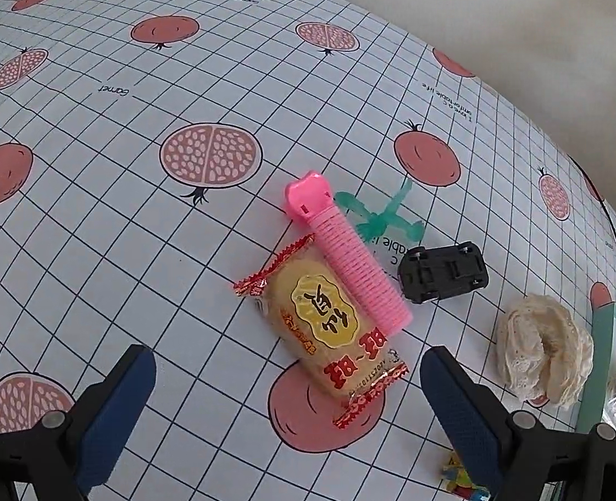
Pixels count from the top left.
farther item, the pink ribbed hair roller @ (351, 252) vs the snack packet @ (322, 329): the pink ribbed hair roller
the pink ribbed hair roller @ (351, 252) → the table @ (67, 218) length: 7.5 in
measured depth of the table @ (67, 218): 7.3 in
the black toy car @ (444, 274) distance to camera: 8.5 in
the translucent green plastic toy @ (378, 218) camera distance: 9.6 in
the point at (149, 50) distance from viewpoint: 10.2 in
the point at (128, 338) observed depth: 6.7 in
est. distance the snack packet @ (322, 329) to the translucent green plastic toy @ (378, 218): 4.1 in
